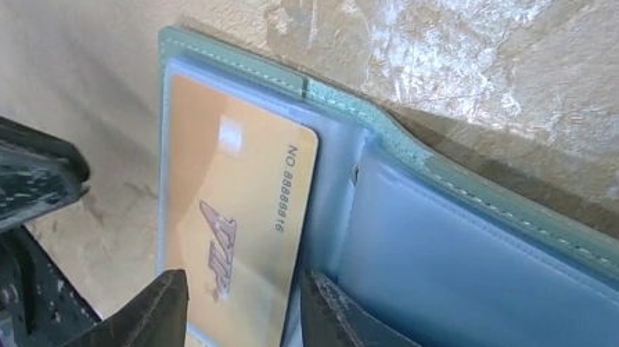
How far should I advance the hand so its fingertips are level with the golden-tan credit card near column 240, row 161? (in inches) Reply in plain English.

About 0.9 inches.

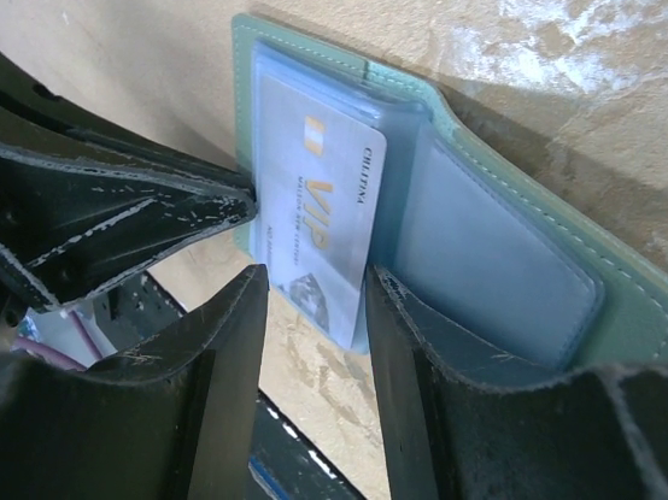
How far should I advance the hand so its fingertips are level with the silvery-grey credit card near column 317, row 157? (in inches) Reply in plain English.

About 1.0 inches.

